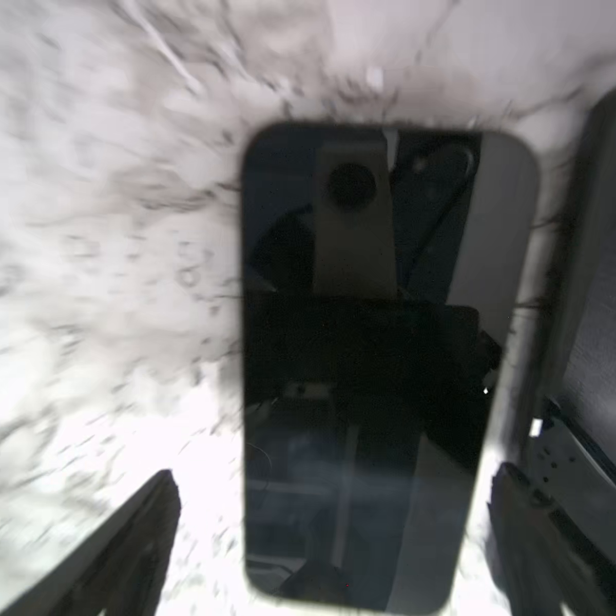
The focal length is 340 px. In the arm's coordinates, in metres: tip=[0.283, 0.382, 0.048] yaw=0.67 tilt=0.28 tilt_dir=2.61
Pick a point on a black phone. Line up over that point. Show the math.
Black phone: pixel (377, 320)
Spot straight below the gripper: (323, 457)
Offset right in the picture ≈ 0.014 m
Offset up in the picture ≈ 0.042 m
Picture right, in the arm's axes = (cos(yaw), sin(yaw)) = (cos(0.67), sin(0.67)) = (0.784, 0.621)
Picture up, in the arm's axes = (-sin(yaw), cos(yaw)) = (-0.621, 0.784)
Move = offset right · picture right + offset up · picture up = 0.014 · (0.784, 0.621) + 0.042 · (-0.621, 0.784) = (-0.015, 0.042) m
Goal = tip + move = (0.283, 0.382) + (-0.015, 0.042) = (0.268, 0.424) m
Distance to move = √((-0.015)² + 0.042²) = 0.045 m
Already lined up (within 0.02 m)? 0.045 ≥ 0.02, so no
